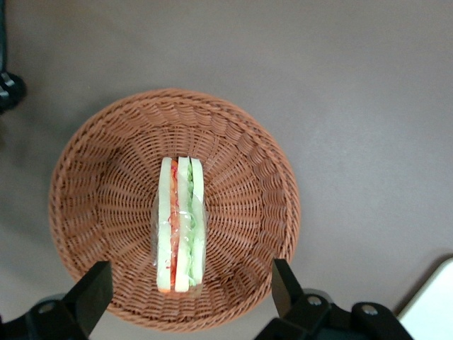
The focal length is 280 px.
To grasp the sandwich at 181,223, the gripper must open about 4.8 cm.
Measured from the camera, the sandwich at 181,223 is 28.0 cm away.
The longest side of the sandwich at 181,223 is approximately 14.5 cm.
